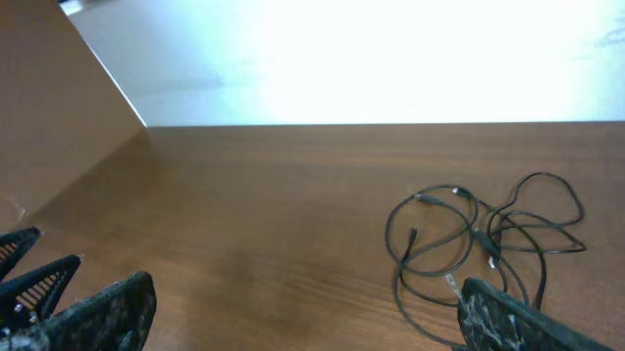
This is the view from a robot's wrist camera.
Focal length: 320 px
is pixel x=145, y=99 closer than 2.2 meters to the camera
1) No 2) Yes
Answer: 2
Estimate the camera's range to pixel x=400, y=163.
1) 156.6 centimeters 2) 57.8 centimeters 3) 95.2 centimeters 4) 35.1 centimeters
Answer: 2
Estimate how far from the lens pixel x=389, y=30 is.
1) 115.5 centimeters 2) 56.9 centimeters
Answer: 2
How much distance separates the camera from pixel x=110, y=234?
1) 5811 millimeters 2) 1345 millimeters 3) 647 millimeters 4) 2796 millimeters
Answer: 3
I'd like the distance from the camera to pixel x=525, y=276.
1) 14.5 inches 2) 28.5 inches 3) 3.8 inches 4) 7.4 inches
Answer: 1
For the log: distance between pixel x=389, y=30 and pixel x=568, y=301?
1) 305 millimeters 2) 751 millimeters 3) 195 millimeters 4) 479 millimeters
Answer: 4
